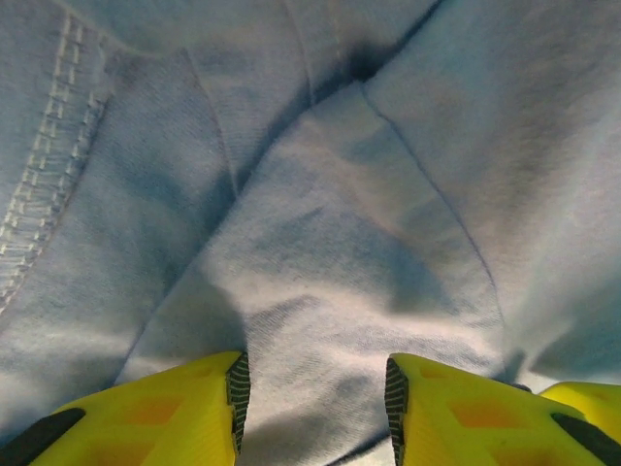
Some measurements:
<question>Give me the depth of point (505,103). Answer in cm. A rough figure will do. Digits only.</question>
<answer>8</answer>
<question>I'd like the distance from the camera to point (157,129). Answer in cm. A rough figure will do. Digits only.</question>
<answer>7</answer>
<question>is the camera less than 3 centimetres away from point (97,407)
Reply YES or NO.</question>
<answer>NO</answer>
